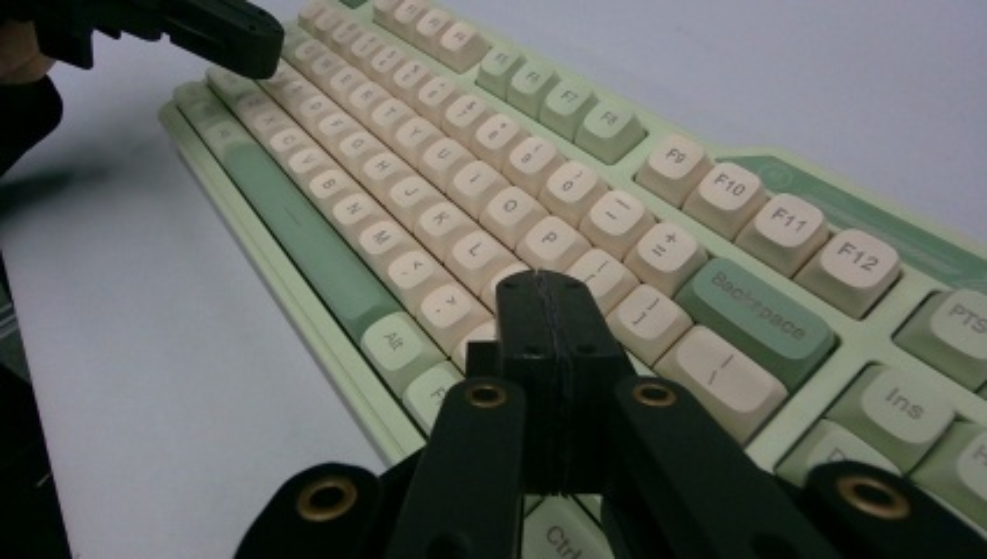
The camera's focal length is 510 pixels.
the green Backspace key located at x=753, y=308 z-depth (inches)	5
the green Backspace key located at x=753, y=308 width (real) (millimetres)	18
